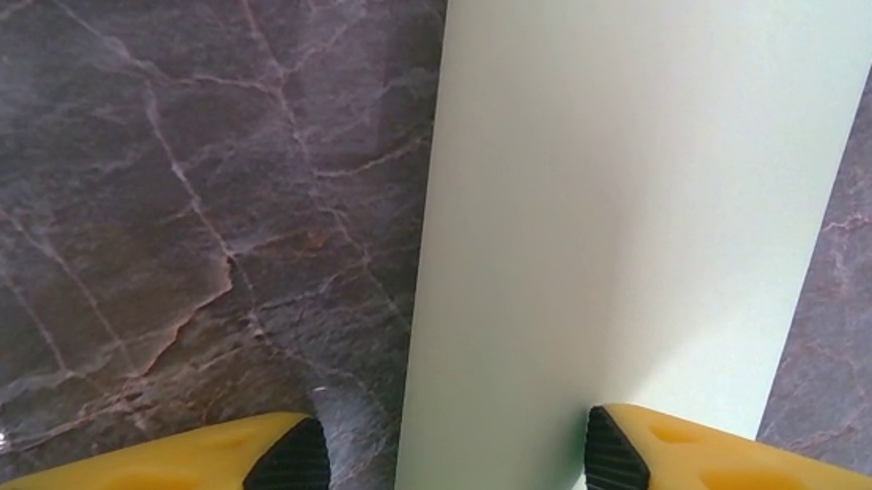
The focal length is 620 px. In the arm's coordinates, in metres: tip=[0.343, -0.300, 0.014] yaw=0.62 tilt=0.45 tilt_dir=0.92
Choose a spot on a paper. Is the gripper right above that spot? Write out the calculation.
Paper: pixel (663, 27)
Going straight down, the gripper lands at: (441, 424)
Error right in the picture ~ 0.037 m
Error up in the picture ~ 0.057 m
Picture right, in the arm's axes = (cos(yaw), sin(yaw)) = (cos(0.62), sin(0.62)) = (0.814, 0.581)
Picture up, in the arm's axes = (-sin(yaw), cos(yaw)) = (-0.581, 0.814)
Move = error right * picture right + error up * picture up = 0.037 * (0.814, 0.581) + 0.057 * (-0.581, 0.814) = (-0.003, 0.068) m
Goal = tip + move = (0.343, -0.300) + (-0.003, 0.068) = (0.340, -0.232) m
Length of the move = sqrt((-0.003)**2 + 0.068**2) = 0.068 m
Lined up (within 0.02 m)? 0.068 >= 0.02, so no
